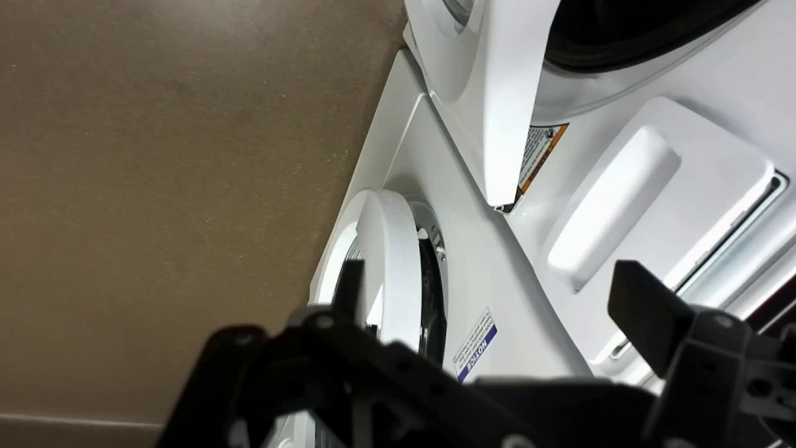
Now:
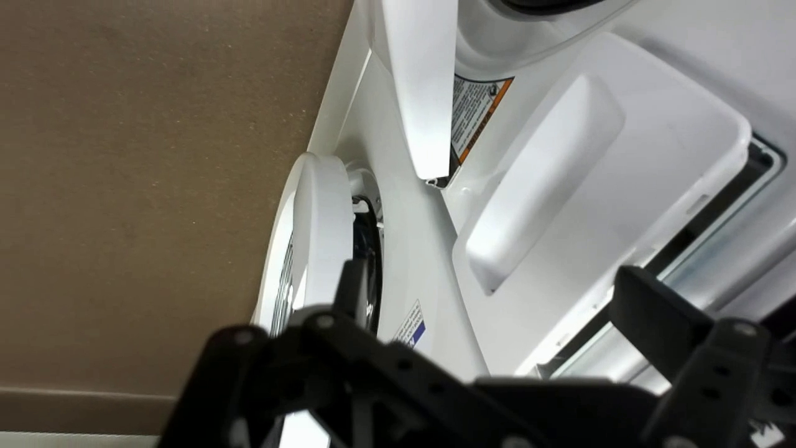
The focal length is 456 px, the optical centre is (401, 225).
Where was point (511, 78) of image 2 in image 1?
[566, 124]
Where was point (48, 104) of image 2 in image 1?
[121, 149]
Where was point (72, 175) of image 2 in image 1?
[136, 212]
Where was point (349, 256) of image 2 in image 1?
[419, 275]
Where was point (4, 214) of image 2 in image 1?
[72, 249]
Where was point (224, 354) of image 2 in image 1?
on the gripper
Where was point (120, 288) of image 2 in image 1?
[169, 318]
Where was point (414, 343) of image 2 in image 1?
[485, 344]
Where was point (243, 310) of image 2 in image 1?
hidden
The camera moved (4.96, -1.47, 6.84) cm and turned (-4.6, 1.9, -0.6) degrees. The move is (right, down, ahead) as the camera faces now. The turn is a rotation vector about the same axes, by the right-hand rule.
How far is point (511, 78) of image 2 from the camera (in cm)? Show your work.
Match in image 1: (566, 124)
Lens distortion: small
Without the rotation = (566, 124) rotated by (4.6, -1.9, 0.6) degrees = (554, 88)
Shift in x = 554 - 511 = 43 px
Pixels from centre = 554 - 401 = 153 px
Depth = (focal length · move right - pixels from centre · move ahead) / shift = (456 · 4.96 - 153 · 6.84) / 43 = (2261.76 - 1046.52) / 43 = 1215.24 / 43 = 28.3 cm
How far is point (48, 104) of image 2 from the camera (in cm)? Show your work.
Match in image 1: (121, 149)
Lens distortion: small
Without the rotation = (121, 149) rotated by (4.6, -1.9, 0.6) degrees = (96, 106)
Shift in x = 96 - 48 = 48 px
Pixels from centre = 96 - 401 = -305 px
Depth = (focal length · move right - pixels from centre · move ahead) / shift = (456 · 4.96 - (-305) · 6.84) / 48 = (2261.76 - (-2086.2)) / 48 = 4347.96 / 48 = 90.6 cm
